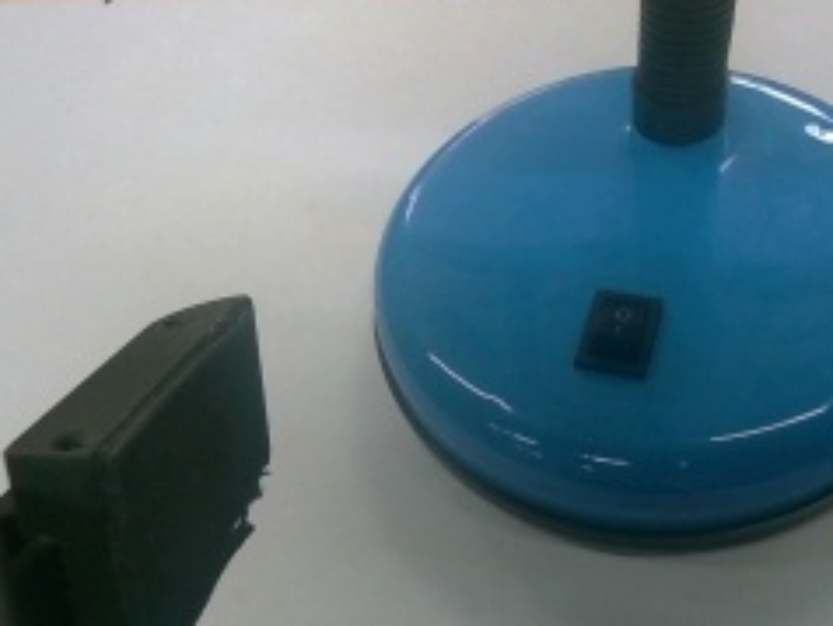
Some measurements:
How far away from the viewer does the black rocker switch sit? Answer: around 16.4 cm
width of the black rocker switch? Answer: around 1.5 cm
